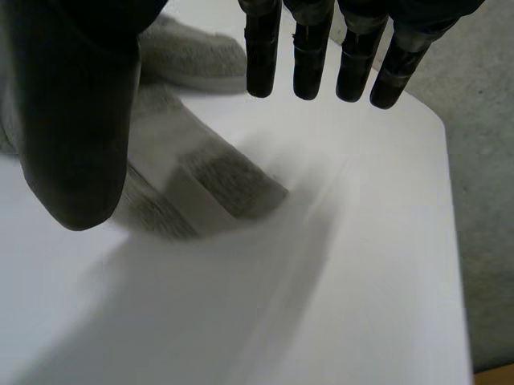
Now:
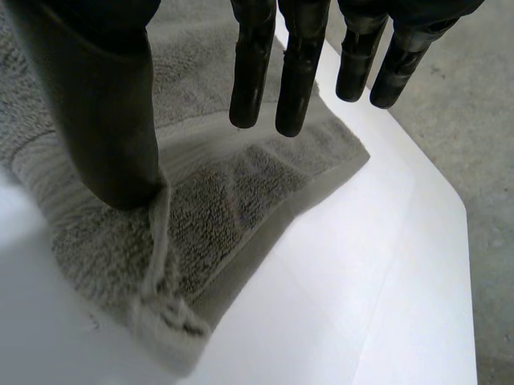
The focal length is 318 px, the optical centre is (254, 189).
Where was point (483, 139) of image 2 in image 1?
[442, 46]
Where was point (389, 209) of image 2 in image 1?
[336, 131]
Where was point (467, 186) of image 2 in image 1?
[440, 100]
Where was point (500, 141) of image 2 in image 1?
[460, 42]
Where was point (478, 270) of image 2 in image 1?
[475, 185]
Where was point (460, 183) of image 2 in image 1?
[432, 99]
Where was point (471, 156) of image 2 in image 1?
[436, 68]
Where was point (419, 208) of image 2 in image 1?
[379, 127]
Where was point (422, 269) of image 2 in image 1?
[383, 181]
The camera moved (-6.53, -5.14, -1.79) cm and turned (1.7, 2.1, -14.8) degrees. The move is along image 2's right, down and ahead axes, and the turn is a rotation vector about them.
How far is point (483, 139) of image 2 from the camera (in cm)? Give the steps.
Match in image 1: (442, 46)
Lens distortion: small
Without the rotation = (442, 46) rotated by (-1.7, -2.1, 14.8) degrees = (453, 109)
Shift in x = 453 − 483 = -30 px
Pixels from centre = 453 − 254 = 199 px
Depth = (focal length × move right − pixels from centre × move ahead) / shift = (318 × (-6.53) − 199 × (-1.79)) / (-30) = (-2076.54 − (-356.21)) / (-30) = -1720.33 / (-30) = 57.3 cm
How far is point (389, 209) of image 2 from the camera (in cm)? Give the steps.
Match in image 1: (336, 131)
Lens distortion: small
Without the rotation = (336, 131) rotated by (-1.7, -2.1, 14.8) degrees = (334, 162)
Shift in x = 334 − 389 = -55 px
Pixels from centre = 334 − 254 = 80 px
Depth = (focal length × move right − pixels from centre × move ahead) / shift = (318 × (-6.53) − 80 × (-1.79)) / (-55) = (-2076.54 − (-143.2)) / (-55) = -1933.34 / (-55) = 35.2 cm
